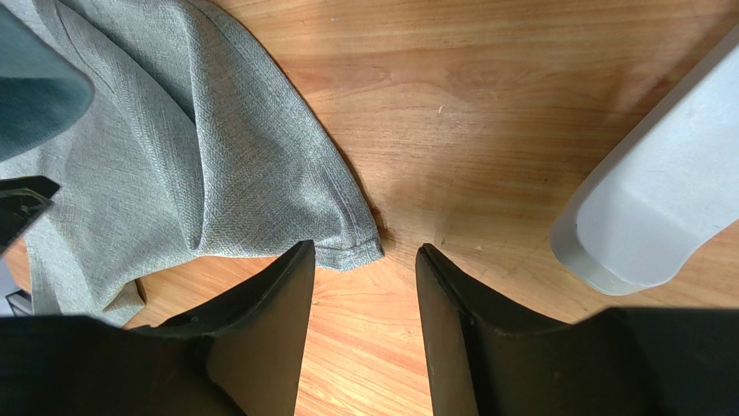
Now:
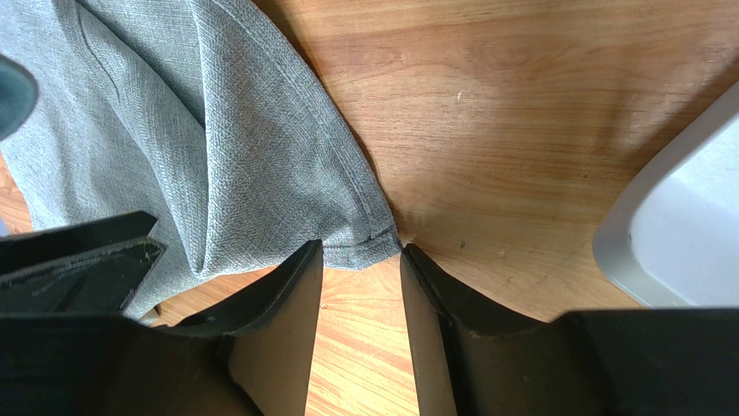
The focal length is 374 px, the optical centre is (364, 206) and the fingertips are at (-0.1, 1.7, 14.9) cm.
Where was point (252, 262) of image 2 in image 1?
[241, 253]
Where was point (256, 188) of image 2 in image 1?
[254, 190]
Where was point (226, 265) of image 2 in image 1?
[219, 250]
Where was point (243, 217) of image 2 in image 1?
[240, 211]
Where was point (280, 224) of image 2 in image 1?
[274, 228]
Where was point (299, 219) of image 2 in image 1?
[292, 226]
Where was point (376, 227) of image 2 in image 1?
[361, 235]
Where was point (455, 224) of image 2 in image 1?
[436, 222]
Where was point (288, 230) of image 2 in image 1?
[281, 235]
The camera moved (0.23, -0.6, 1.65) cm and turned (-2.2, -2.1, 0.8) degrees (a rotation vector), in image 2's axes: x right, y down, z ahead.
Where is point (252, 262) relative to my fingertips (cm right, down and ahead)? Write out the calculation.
Match in image 1: (241, 253)
Lens distortion: too large to triangulate
Depth ~ 16.4 cm
Right of the camera = (x - centre x) * depth / focal length = (252 - 364) * 16.4 / 374 = -4.9 cm
Down from the camera = (y - centre y) * depth / focal length = (262 - 206) * 16.4 / 374 = 2.5 cm
Offset = (right, down, depth) - fingertips = (-4.9, 2.5, 16.4) - (-0.1, 1.7, 14.9) = (-4.8, 0.8, 1.5) cm
Would the fingertips close on that exact spot? maybe
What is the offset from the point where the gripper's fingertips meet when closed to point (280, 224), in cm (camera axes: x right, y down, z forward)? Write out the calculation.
Match in image 1: (274, 228)
Lens distortion: small
With the camera's turn undone = (274, 228) rotated by (2.2, 2.1, -0.8) degrees = (289, 215)
Parallax in x = 289 - 280 = 9 px, too small to triangulate
Depth ~ 16.1 cm
Right of the camera = (x - centre x) * depth / focal length = (280 - 364) * 16.1 / 374 = -3.6 cm
Down from the camera = (y - centre y) * depth / focal length = (224 - 206) * 16.1 / 374 = 0.8 cm
Offset = (right, down, depth) - fingertips = (-3.6, 0.8, 16.1) - (-0.1, 1.7, 14.9) = (-3.5, -0.9, 1.2) cm
Would the fingertips close on that exact spot? maybe
